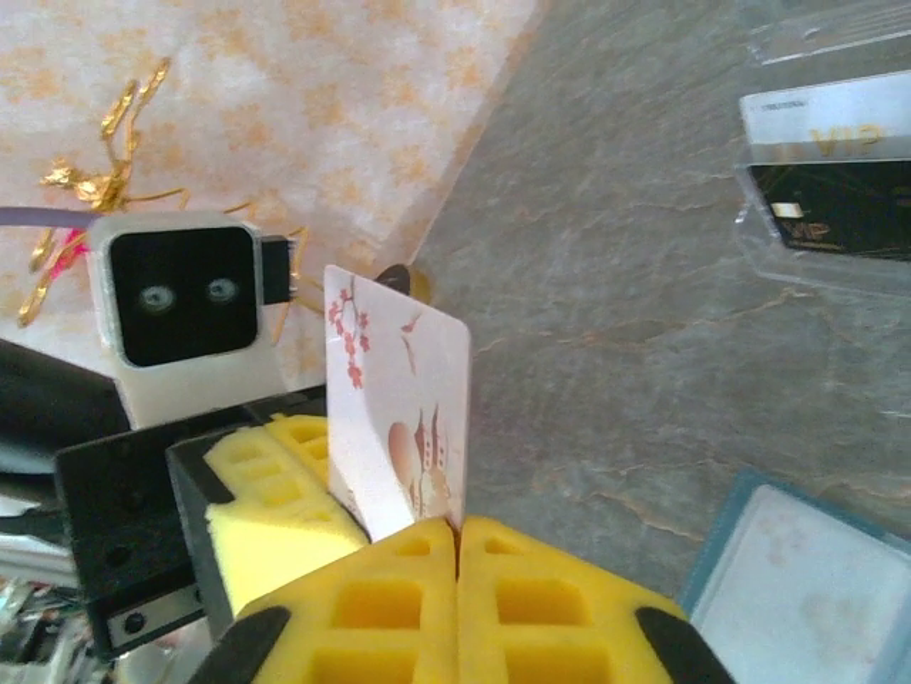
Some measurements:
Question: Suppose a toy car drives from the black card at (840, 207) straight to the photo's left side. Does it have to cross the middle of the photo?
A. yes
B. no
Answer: A

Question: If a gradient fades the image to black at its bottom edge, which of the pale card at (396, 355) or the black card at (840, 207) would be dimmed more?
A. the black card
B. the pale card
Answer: B

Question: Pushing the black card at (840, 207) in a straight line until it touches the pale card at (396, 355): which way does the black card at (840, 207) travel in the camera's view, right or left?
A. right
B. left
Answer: B

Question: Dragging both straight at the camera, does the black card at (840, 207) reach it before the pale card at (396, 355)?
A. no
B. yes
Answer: A

